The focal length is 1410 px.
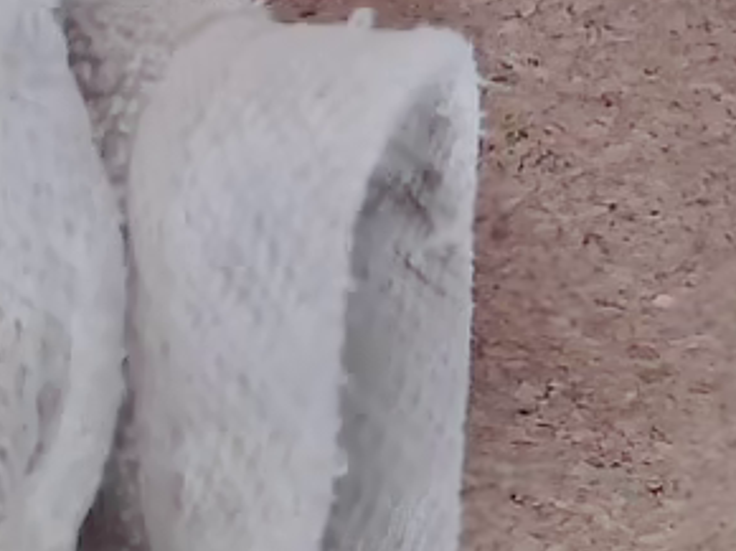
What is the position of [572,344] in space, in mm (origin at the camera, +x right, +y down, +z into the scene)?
(19, 6, 128)

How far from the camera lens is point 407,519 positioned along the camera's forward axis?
0.120 meters

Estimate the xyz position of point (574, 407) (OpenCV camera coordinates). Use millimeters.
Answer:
(19, 12, 129)

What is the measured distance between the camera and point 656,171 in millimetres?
126

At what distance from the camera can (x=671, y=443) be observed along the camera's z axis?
0.427 ft

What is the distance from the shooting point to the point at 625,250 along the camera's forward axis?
127 millimetres

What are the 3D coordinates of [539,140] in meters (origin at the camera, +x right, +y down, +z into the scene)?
(0.015, -0.012, 0.125)

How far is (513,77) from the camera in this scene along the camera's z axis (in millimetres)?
124

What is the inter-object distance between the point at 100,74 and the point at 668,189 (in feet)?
0.171

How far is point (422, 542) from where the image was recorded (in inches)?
4.73

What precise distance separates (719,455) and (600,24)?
43 millimetres

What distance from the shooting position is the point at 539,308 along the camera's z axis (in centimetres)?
12.8

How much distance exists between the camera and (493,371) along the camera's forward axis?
0.421 ft

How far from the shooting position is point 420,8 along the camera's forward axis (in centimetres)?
12.3

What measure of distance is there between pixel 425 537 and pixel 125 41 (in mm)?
49
